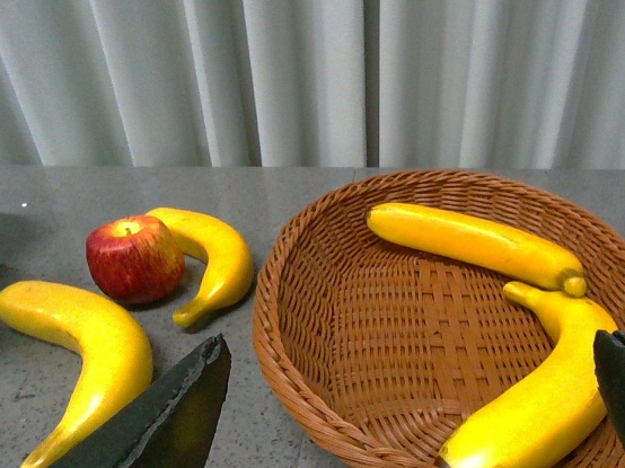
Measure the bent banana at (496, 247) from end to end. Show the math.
Real span ≈ 17.9 cm
Edge pixels: (370, 209), (584, 274)
Apparent span = √((584 - 370)² + (274 - 209)²) = 224 px
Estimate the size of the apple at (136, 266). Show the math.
Real span ≈ 7.1 cm
Edge pixels: (121, 219), (149, 303)
Apparent span = √((149 - 121)² + (303 - 219)²) = 89 px
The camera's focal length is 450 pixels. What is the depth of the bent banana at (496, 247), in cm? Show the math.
Depth = focal length × real span / apparent span = 450 × 17.9 / 224 = 36.0 cm
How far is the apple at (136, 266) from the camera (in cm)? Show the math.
Depth = focal length × real span / apparent span = 450 × 7.1 / 89 = 35.9 cm
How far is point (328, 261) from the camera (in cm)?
37.9
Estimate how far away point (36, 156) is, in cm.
69.8
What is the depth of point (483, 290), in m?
0.365
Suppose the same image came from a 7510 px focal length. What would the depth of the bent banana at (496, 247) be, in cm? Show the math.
Depth = focal length × real span / apparent span = 7510 × 17.9 / 224 = 600.1 cm
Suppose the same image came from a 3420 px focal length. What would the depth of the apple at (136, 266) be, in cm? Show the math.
Depth = focal length × real span / apparent span = 3420 × 7.1 / 89 = 272.8 cm
